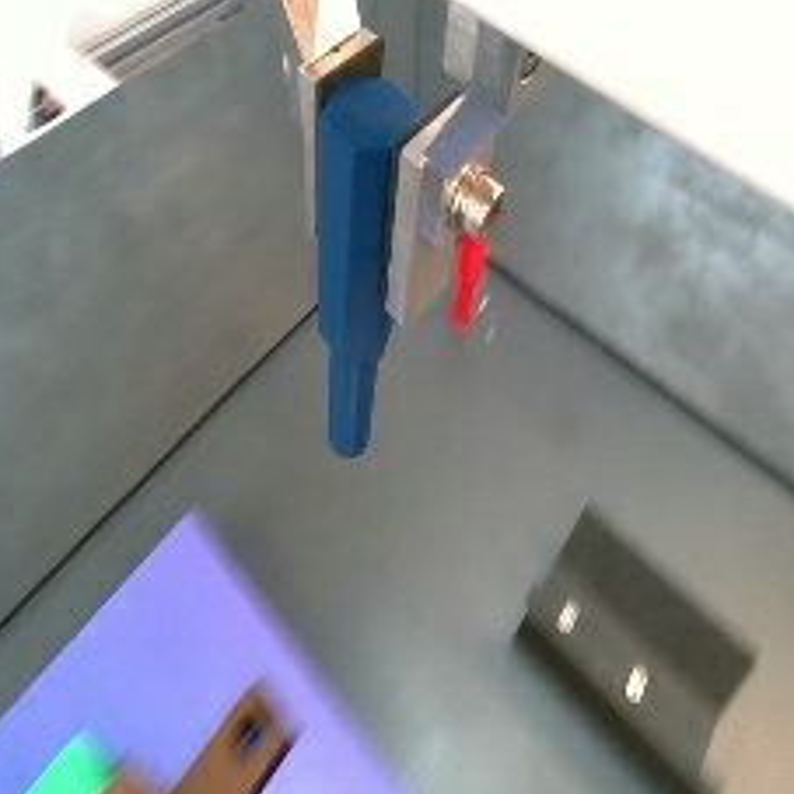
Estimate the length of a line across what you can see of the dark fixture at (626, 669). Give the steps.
True span ≈ 9.0 cm
Edges: (592, 709), (690, 599)
Span in the image = √((690 - 592)² + (709 - 599)²) = 147 px
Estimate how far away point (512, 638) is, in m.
0.39
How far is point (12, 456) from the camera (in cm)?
39.2
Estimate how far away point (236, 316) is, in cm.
48.9
